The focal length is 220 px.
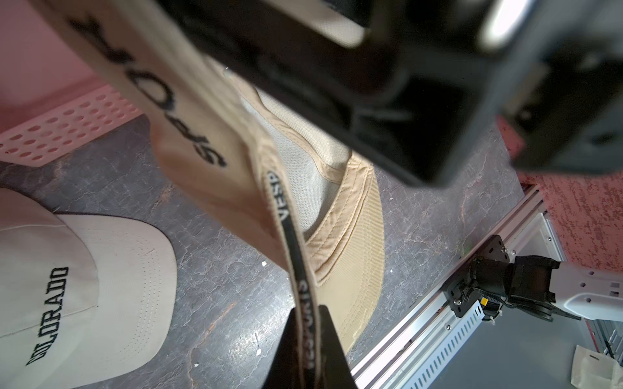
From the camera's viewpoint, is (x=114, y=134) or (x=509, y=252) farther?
(x=509, y=252)

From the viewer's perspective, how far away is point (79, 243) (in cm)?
24.3

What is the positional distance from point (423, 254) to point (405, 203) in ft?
0.34

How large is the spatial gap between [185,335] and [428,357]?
42.4 centimetres

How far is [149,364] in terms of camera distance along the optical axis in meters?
0.27

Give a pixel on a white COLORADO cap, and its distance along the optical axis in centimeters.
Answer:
(84,269), 23.5 centimeters

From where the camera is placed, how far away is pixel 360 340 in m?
0.37

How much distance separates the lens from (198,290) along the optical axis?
0.30 meters

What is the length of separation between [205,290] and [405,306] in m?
0.35

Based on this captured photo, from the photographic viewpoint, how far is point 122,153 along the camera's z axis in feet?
0.92

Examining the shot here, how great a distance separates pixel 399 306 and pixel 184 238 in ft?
1.25

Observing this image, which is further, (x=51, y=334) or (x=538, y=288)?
(x=538, y=288)

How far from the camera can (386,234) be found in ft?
1.34

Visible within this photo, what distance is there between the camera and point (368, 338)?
37.7 cm

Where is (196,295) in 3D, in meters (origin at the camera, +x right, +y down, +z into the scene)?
(-0.152, 0.129, 0.296)

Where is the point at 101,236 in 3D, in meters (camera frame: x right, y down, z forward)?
(-0.247, 0.048, 0.259)

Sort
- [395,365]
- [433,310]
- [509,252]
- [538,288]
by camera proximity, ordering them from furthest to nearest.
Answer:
[509,252], [433,310], [395,365], [538,288]

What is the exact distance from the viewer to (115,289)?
253 mm
